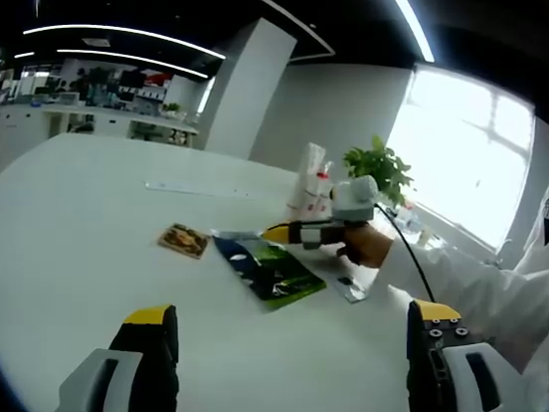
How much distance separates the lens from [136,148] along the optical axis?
0.634m

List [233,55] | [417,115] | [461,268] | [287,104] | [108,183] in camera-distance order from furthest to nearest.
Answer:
[287,104]
[233,55]
[417,115]
[108,183]
[461,268]

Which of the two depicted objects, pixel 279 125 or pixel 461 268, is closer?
pixel 461 268

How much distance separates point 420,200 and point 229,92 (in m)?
2.633

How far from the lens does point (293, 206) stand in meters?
0.487

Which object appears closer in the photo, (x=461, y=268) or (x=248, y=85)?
(x=461, y=268)

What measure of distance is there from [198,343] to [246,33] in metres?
3.227

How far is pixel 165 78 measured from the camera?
4786 mm

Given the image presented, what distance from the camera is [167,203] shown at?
1.176 ft

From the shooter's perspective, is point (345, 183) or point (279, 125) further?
point (279, 125)

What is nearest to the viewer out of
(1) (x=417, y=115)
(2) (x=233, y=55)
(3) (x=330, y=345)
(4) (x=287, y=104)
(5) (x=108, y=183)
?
(3) (x=330, y=345)

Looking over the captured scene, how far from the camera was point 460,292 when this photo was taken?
0.214 meters

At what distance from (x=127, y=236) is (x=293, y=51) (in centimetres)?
392.7

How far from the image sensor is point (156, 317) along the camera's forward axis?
80 millimetres

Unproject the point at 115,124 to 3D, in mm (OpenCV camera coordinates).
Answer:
(-1574, -798, 1532)

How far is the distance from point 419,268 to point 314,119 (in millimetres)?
3041

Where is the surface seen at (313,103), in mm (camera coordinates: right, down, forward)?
(588, -1600, 2965)

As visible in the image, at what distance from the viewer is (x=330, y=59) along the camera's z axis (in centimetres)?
272.2

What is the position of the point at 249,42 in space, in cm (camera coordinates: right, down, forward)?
(-36.4, -210.0, 210.7)

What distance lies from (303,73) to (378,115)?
1675 millimetres

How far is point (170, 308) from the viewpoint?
9.5cm

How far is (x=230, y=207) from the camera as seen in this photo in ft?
1.470

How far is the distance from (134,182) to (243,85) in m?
2.549
